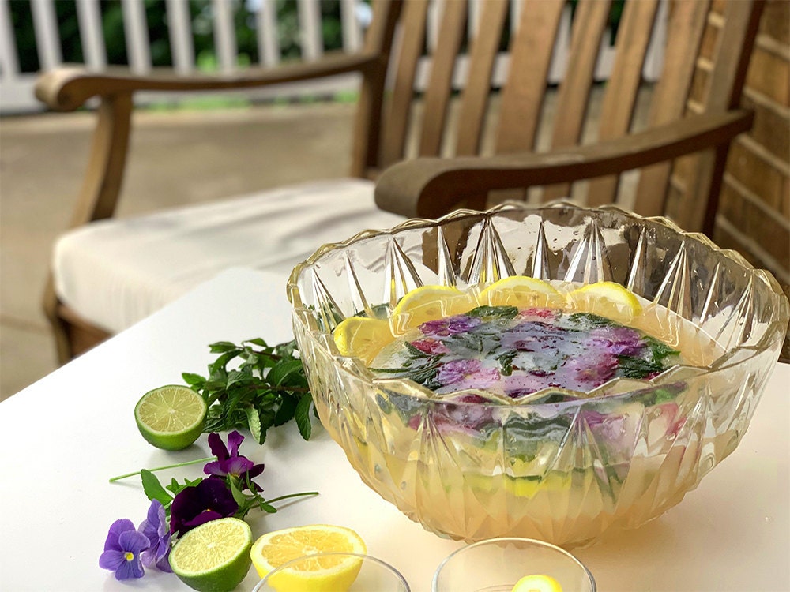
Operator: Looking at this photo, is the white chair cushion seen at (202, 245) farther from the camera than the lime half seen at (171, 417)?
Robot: Yes
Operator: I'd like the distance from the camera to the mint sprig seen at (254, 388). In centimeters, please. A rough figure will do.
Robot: 107
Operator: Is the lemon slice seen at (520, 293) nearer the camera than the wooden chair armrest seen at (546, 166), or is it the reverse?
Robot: lemon slice
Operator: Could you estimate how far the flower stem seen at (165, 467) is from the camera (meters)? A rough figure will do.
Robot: 1.02
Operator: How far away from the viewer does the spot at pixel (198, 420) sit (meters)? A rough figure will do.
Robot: 1.05
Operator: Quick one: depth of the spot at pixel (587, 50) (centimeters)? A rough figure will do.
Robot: 179
